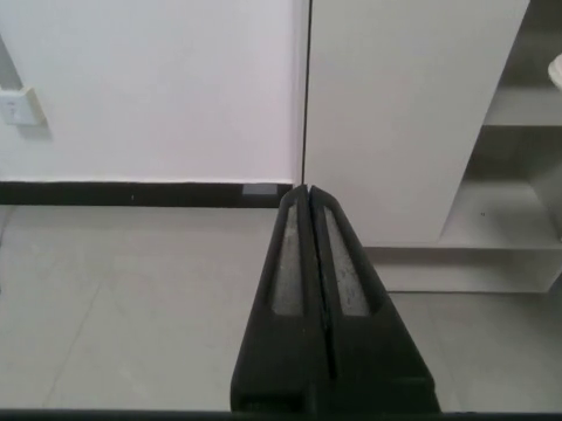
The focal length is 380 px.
Comparing the spot at (x=550, y=281) with the cabinet located at (x=408, y=105), the object at greater depth is the spot at (x=550, y=281).
Straight-line distance, the cabinet located at (x=408, y=105) to the spot at (x=281, y=70): 32.6cm.
Seen from the camera, the spot at (x=535, y=220) lies at a depth of 73.9cm.
As for the spot at (x=70, y=154) and the spot at (x=281, y=70), the farther away is the spot at (x=70, y=154).
The spot at (x=171, y=280) lies at a distance from the spot at (x=550, y=281) of about 78.1cm.
Between the spot at (x=171, y=280) and the spot at (x=355, y=104), the lens is nearest to the spot at (x=355, y=104).
The spot at (x=70, y=154) lies at a distance from the spot at (x=535, y=220) of about 99.8cm.
